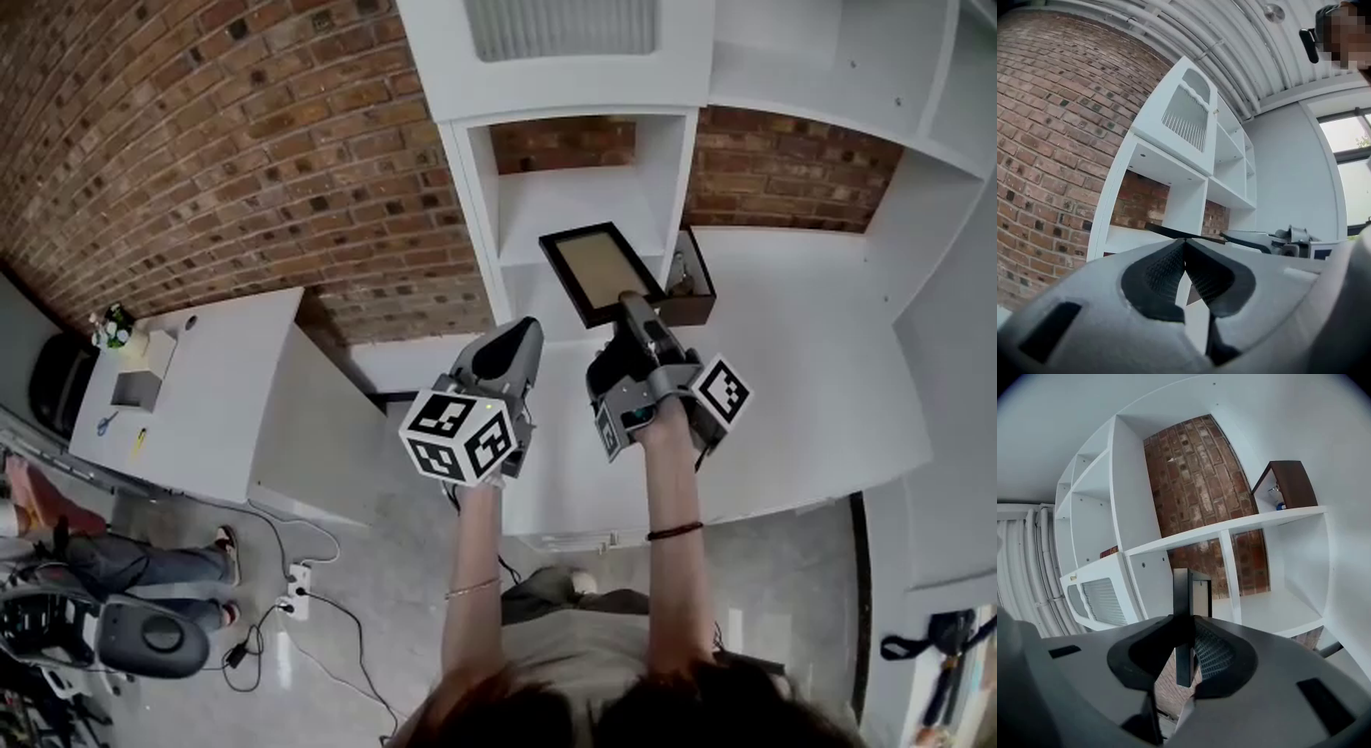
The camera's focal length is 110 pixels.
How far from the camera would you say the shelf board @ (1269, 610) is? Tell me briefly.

About 10.7 in from the camera.

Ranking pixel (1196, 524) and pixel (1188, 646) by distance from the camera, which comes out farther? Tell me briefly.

Pixel (1196, 524) is deeper.

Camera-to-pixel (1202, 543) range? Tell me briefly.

20.0 in.

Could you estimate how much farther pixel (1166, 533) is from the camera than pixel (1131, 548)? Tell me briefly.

by 9.8 in

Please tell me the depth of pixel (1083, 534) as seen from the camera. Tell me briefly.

Pixel (1083, 534) sits about 16.1 in away.

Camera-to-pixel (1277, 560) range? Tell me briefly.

Close to 13.8 in.

